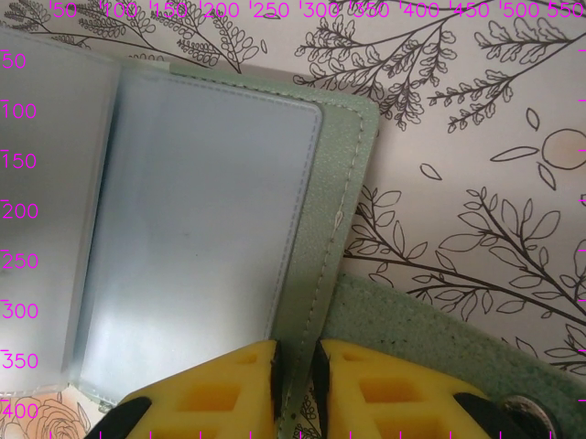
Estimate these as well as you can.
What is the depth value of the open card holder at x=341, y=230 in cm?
8.8 cm.
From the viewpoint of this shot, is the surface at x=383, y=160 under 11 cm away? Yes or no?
Yes.
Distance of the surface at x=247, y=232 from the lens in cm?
9.4 cm.
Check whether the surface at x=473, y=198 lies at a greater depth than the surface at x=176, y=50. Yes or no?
No.
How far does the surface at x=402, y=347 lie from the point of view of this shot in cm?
8.7 cm.
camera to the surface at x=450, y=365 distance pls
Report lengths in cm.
8.4 cm.
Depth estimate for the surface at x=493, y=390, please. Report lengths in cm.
8.1 cm.
